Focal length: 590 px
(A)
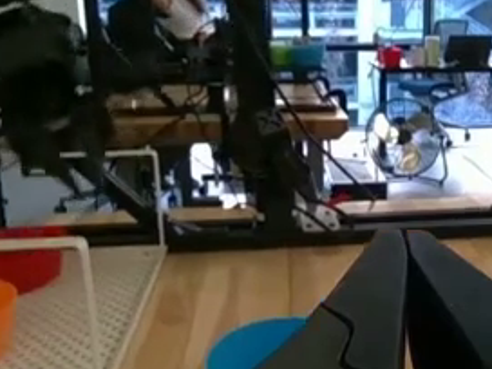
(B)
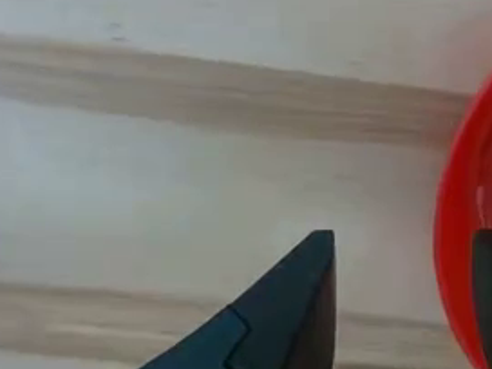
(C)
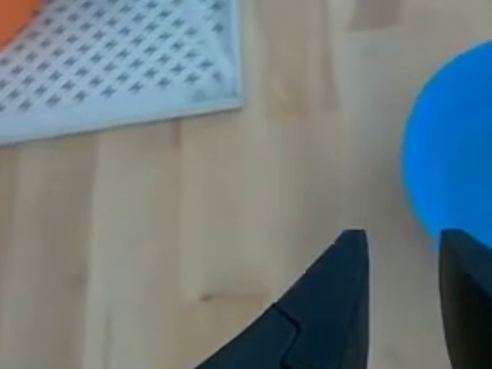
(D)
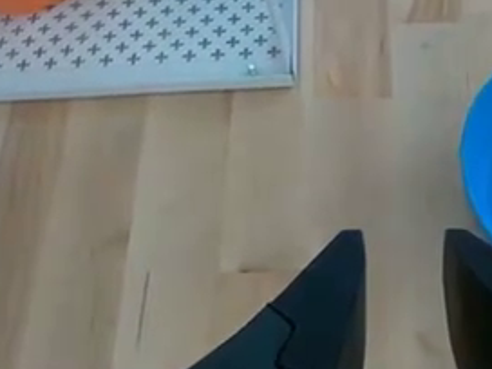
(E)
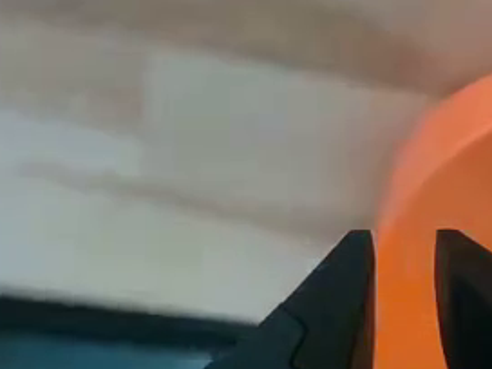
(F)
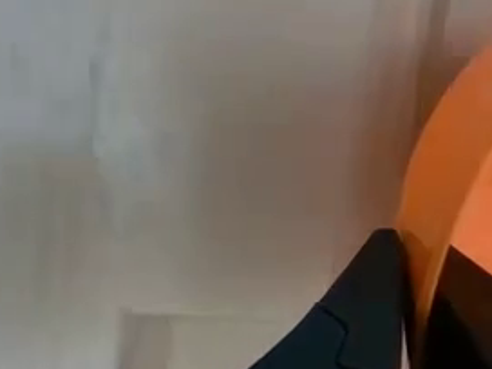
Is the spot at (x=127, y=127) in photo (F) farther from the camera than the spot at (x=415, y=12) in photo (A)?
No.

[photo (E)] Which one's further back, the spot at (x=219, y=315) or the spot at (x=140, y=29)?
The spot at (x=219, y=315).

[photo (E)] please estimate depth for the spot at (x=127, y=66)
17 centimeters.

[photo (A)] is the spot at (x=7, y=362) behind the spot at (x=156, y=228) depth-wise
No.

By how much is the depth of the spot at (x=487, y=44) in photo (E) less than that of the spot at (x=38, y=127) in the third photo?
20 centimeters.

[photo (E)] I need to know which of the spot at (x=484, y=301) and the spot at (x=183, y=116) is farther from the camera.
The spot at (x=183, y=116).

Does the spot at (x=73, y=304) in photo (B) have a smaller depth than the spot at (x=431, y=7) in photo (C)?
Yes.

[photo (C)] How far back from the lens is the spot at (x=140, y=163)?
33 centimeters.

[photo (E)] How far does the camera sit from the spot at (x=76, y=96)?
18 centimeters.

